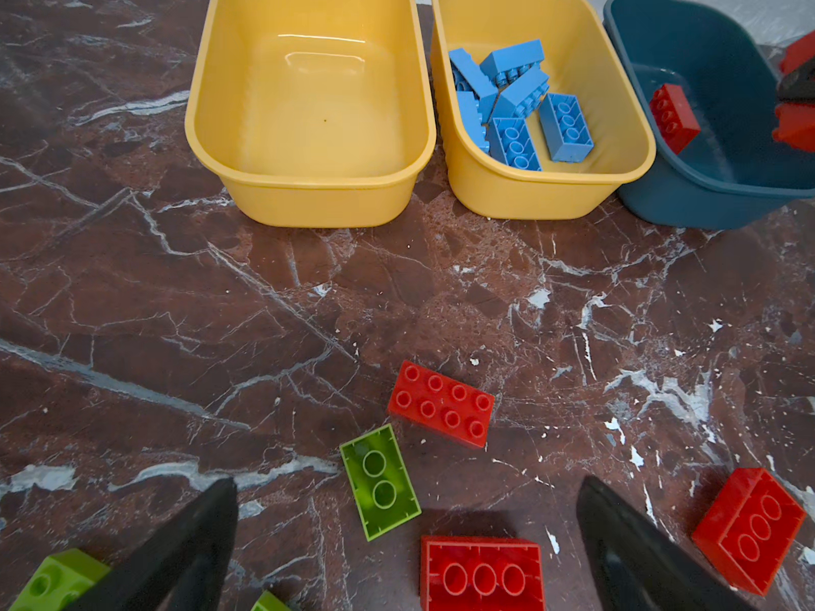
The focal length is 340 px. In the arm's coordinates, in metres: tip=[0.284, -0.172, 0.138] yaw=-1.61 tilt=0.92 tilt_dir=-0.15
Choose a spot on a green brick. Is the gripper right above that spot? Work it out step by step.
Green brick: pixel (385, 499)
Where the gripper would land: (374, 492)
Offset right in the image: about 0.006 m
Offset up in the image: about -0.004 m
Image right, in the arm's axes = (cos(yaw), sin(yaw)) = (cos(-1.61), sin(-1.61)) = (-0.039, -0.999)
Image up, in the arm's axes = (-sin(yaw), cos(yaw)) = (0.999, -0.039)
Move = offset right * image right + offset up * image up = 0.006 * (-0.039, -0.999) + (-0.004) * (0.999, -0.039) = (-0.004, -0.006) m
Goal = tip + move = (0.284, -0.172) + (-0.004, -0.006) = (0.280, -0.178) m
Length of the move = sqrt((-0.004)^2 + (-0.006)^2) = 0.007 m
Lined up (within 0.02 m)? 0.007 < 0.02, so yes
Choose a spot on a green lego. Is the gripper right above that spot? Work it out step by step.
Green lego: pixel (66, 574)
Where the gripper would land: (374, 492)
Offset right in the image: about -0.145 m
Offset up in the image: about -0.032 m
Image right, in the arm's axes = (cos(yaw), sin(yaw)) = (cos(-1.61), sin(-1.61)) = (-0.039, -0.999)
Image up, in the arm's axes = (-sin(yaw), cos(yaw)) = (0.999, -0.039)
Move = offset right * image right + offset up * image up = -0.145 * (-0.039, -0.999) + (-0.032) * (0.999, -0.039) = (-0.026, 0.146) m
Goal = tip + move = (0.284, -0.172) + (-0.026, 0.146) = (0.258, -0.026) m
Length of the move = sqrt((-0.026)^2 + 0.146^2) = 0.148 m
Lined up (within 0.02 m)? 0.148 >= 0.02, so no
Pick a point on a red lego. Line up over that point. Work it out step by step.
Red lego: pixel (745, 533)
Where the gripper would land: (374, 492)
Offset right in the image: about 0.230 m
Offset up in the image: about -0.024 m
Image right, in the arm's axes = (cos(yaw), sin(yaw)) = (cos(-1.61), sin(-1.61)) = (-0.039, -0.999)
Image up, in the arm's axes = (-sin(yaw), cos(yaw)) = (0.999, -0.039)
Move = offset right * image right + offset up * image up = 0.230 * (-0.039, -0.999) + (-0.024) * (0.999, -0.039) = (-0.033, -0.229) m
Goal = tip + move = (0.284, -0.172) + (-0.033, -0.229) = (0.251, -0.401) m
Length of the move = sqrt((-0.033)^2 + (-0.229)^2) = 0.231 m
Lined up before the move (within 0.02 m)? 0.231 >= 0.02, so no
